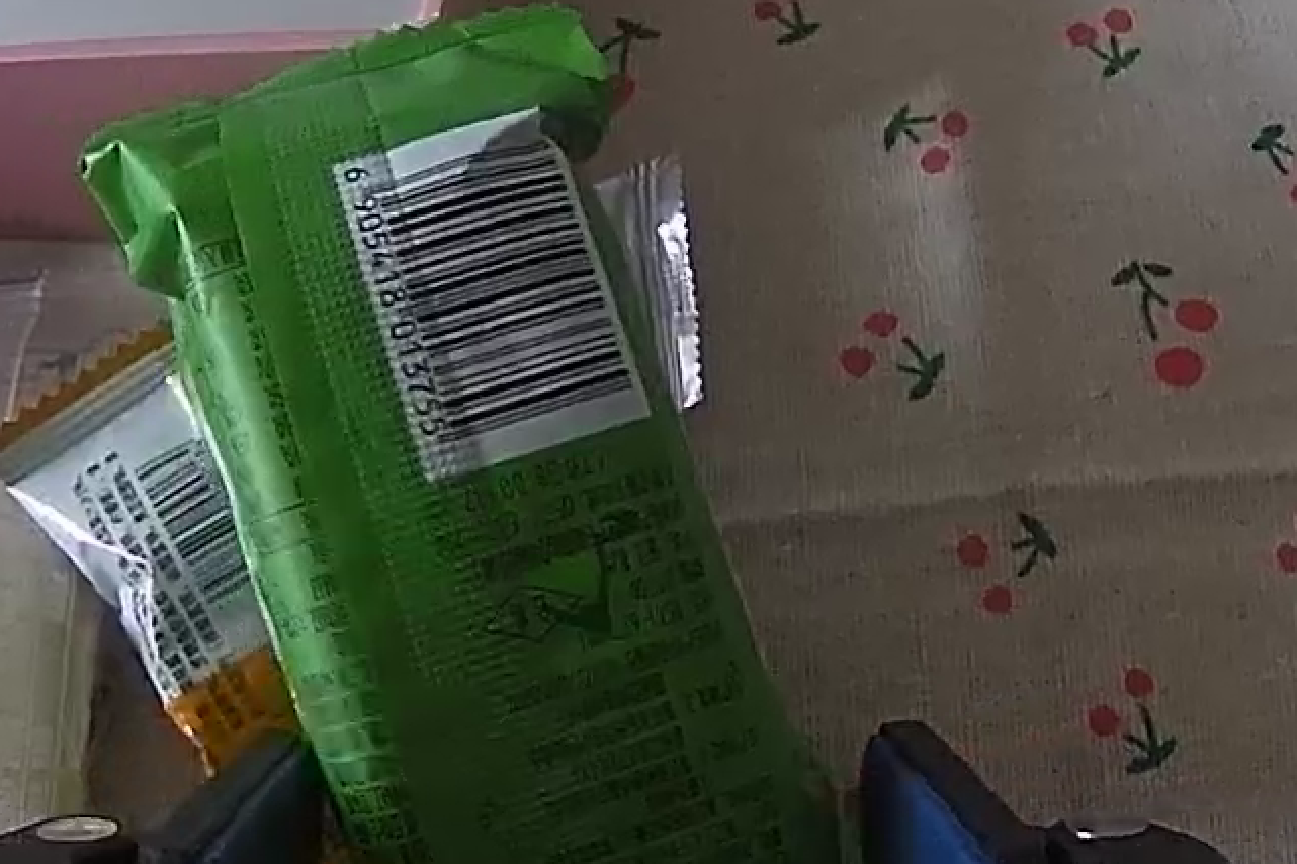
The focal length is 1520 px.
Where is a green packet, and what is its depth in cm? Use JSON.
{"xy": [575, 786], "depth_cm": 13.2}
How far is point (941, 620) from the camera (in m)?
0.174
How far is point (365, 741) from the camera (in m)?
0.132
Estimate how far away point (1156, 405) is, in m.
0.181
